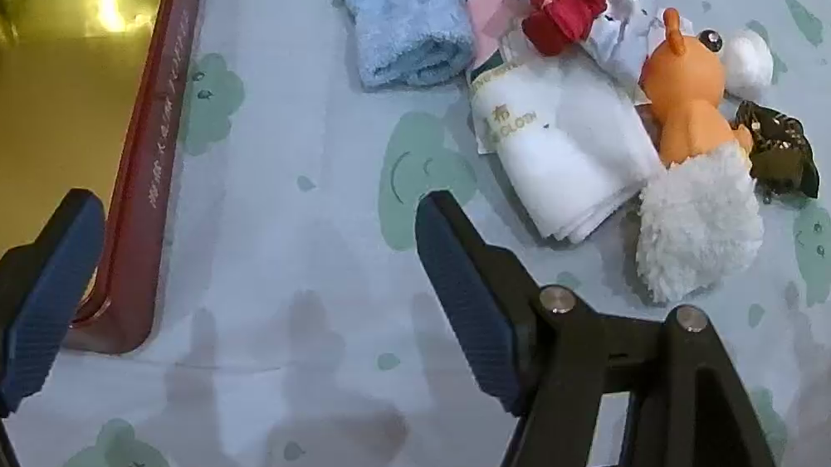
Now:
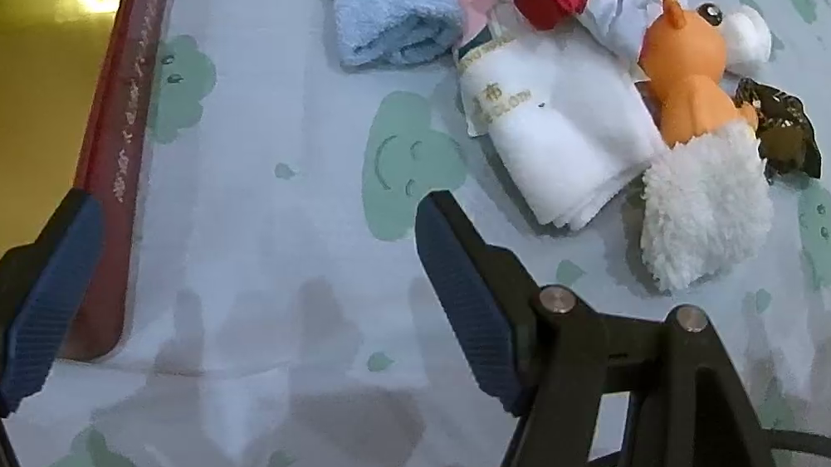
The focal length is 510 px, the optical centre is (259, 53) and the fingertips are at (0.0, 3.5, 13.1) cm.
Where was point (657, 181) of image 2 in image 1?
[651, 198]
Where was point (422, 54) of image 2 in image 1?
[437, 76]
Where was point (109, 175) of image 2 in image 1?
[145, 183]
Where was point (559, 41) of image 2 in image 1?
[565, 66]
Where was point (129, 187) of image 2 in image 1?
[161, 194]
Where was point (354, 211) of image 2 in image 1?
[370, 222]
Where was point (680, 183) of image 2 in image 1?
[673, 201]
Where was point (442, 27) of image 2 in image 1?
[455, 52]
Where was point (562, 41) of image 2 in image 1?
[567, 67]
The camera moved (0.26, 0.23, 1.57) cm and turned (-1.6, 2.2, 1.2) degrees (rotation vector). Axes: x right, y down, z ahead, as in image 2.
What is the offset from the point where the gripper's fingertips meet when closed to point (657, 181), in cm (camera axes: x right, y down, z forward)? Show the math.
Match in image 1: (651, 198)
Lens distortion: too large to triangulate
Estimated depth ~ 13.9 cm
Right of the camera ~ 14.4 cm
Down from the camera ~ 4.6 cm
Offset = (right, down, depth) - fingertips = (14.4, 4.6, 13.9) - (0.0, 3.5, 13.1) = (14.4, 1.1, 0.8) cm
Is that point where the fingertips would close? no
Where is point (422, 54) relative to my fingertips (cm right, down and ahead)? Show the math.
Match in image 1: (437, 76)
Lens distortion: small
With the camera's turn undone = (437, 76) rotated by (1.6, -2.2, -1.2) degrees = (415, 58)
Disparity in x = 415 - 422 = -7 px, too small to triangulate
Estimated depth ~ 23.0 cm
Right of the camera ~ 7.6 cm
Down from the camera ~ 0.0 cm
Offset = (right, down, depth) - fingertips = (7.6, 0.0, 23.0) - (0.0, 3.5, 13.1) = (7.6, -3.5, 9.9) cm
Is that point where the fingertips would close? no
